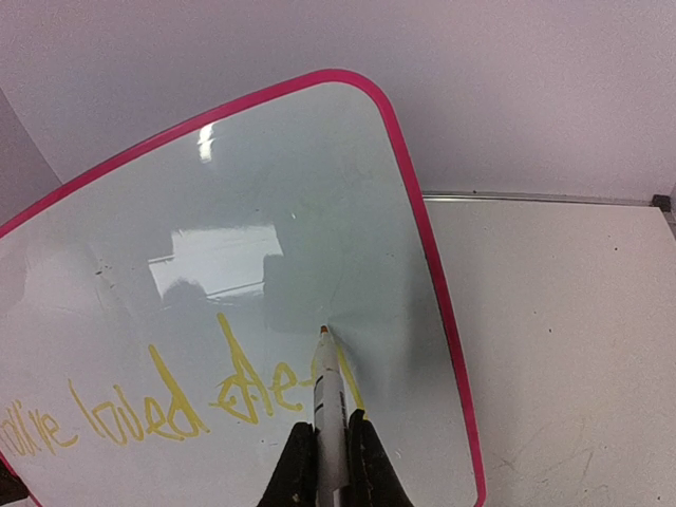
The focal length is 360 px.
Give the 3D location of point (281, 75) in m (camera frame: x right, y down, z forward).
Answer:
(-0.058, -0.210, 0.390)

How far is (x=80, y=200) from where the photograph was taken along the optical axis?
0.14 metres

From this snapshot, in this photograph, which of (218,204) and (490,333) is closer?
(218,204)

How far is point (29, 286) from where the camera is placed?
0.496ft

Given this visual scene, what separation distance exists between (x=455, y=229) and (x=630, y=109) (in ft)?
0.88

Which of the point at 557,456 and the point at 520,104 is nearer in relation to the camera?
the point at 557,456

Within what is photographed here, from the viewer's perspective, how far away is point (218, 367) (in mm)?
162

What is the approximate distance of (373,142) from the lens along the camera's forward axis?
0.15 m

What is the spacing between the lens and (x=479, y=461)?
0.581 ft

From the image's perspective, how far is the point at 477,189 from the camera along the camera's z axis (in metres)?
0.45

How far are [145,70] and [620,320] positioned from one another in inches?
25.22

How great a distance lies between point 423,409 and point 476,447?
0.05 meters

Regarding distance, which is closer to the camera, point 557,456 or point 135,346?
point 135,346

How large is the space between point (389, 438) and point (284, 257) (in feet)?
0.36

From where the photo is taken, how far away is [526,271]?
343 mm

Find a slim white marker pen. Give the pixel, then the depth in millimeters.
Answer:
(325, 391), 107 millimeters

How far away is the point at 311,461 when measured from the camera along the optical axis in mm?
76

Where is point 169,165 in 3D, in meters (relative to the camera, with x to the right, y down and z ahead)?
(-0.070, -0.039, 0.145)
